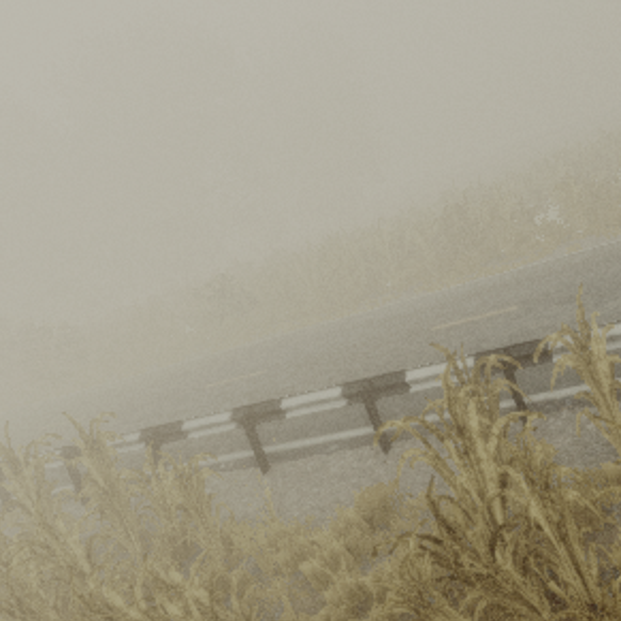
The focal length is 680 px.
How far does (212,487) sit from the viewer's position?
35.6ft

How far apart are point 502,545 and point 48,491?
7538 mm

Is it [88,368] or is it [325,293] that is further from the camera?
[88,368]

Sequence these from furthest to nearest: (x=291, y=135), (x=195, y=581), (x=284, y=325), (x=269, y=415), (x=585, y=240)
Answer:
(x=291, y=135), (x=284, y=325), (x=585, y=240), (x=269, y=415), (x=195, y=581)

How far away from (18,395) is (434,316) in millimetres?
21411

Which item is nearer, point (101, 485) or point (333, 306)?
point (101, 485)

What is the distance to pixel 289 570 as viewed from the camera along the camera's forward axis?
23.8 ft

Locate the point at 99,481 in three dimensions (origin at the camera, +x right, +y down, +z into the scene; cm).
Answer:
(-257, 204, 968)

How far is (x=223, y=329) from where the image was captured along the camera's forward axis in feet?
77.4

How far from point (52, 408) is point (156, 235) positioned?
25290 millimetres

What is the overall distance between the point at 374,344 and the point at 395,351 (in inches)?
42.5

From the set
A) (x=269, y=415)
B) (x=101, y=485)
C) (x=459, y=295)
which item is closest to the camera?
(x=101, y=485)

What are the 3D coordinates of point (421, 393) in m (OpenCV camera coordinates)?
(1.67, 1.15, 10.16)

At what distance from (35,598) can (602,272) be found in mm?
9490

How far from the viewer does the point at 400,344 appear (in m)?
12.9

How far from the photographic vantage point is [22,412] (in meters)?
24.4

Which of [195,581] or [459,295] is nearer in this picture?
[195,581]
